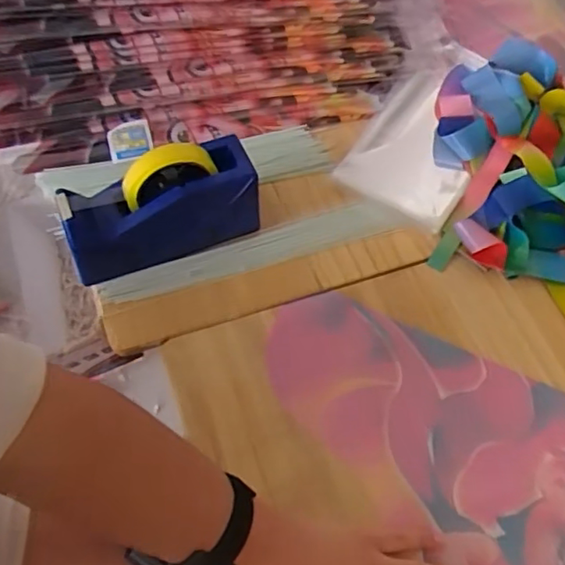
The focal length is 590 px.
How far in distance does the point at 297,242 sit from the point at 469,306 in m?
0.20

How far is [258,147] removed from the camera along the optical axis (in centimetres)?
72.6

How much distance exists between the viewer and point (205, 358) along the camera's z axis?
23.30 inches

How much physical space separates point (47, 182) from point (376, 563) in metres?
0.53

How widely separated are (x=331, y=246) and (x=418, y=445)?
23.4 cm

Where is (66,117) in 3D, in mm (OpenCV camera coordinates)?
(-257, -197, 699)

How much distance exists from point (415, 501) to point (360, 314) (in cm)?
19.0

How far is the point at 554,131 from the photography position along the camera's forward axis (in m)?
0.75

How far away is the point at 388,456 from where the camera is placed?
0.56 meters

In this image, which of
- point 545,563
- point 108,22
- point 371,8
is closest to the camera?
point 545,563

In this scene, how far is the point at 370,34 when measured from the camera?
0.78m

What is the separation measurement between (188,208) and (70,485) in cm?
29.9

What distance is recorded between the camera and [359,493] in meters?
0.53

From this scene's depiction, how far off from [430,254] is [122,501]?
429 mm

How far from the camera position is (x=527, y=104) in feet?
2.45

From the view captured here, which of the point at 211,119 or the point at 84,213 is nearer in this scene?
the point at 84,213

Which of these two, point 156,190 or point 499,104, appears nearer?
point 156,190

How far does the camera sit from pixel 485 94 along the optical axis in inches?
29.66

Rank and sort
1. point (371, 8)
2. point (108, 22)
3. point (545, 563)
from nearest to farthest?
point (545, 563) < point (108, 22) < point (371, 8)

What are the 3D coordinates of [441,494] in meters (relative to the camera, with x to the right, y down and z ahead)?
(0.147, 0.196, 0.543)

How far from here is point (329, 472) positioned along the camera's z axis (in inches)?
21.38

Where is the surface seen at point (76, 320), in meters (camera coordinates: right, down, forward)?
(-0.251, 0.046, 0.716)

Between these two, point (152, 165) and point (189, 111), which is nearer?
point (152, 165)
